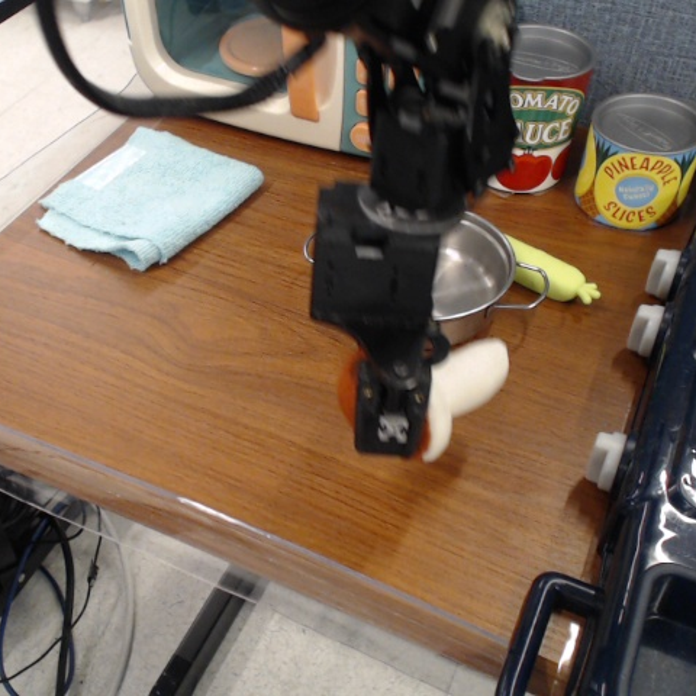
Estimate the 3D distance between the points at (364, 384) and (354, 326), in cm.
2.3
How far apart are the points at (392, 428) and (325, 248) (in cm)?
7.1
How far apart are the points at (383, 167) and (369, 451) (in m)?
0.124
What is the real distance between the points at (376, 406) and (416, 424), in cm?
1.9
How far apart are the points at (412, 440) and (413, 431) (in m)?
0.006
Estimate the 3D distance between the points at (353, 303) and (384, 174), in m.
0.052
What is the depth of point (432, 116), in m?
0.299
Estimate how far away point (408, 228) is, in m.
0.309
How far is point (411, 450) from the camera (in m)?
0.364
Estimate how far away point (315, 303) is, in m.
0.338
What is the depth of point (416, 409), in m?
0.344
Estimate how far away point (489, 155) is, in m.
0.307
